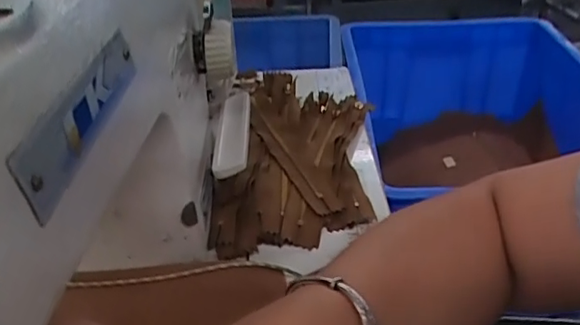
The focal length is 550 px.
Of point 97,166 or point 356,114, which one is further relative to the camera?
point 356,114

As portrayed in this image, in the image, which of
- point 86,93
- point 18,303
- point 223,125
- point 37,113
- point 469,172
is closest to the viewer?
point 18,303

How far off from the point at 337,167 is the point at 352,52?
0.515 meters

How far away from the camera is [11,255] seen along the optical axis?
143 millimetres

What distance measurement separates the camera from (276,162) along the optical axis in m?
0.466

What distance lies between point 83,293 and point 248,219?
123 millimetres

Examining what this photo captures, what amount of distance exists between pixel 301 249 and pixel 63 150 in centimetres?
24.9

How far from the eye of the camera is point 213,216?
0.422 m

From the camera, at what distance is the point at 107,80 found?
0.704 feet

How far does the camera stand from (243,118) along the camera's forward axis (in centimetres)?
42.7

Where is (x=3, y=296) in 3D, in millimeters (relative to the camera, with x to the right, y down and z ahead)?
(-73, 34, 139)

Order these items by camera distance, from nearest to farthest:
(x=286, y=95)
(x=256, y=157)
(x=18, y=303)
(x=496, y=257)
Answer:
(x=18, y=303), (x=496, y=257), (x=256, y=157), (x=286, y=95)

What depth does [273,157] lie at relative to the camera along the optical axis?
47.3 cm

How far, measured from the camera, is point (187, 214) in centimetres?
35.1

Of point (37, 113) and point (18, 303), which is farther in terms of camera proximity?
point (37, 113)

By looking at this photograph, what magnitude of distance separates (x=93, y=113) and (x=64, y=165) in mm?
30

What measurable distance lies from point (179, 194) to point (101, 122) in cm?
14.1

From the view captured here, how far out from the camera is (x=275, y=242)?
1.322 feet

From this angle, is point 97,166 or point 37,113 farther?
point 97,166

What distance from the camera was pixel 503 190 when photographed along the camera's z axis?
34.0 centimetres

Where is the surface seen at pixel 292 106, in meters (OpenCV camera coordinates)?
(0.002, -0.054, 0.531)

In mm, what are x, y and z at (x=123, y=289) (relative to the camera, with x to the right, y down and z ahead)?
(-107, 81, 352)

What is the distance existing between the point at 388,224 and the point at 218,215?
149 millimetres
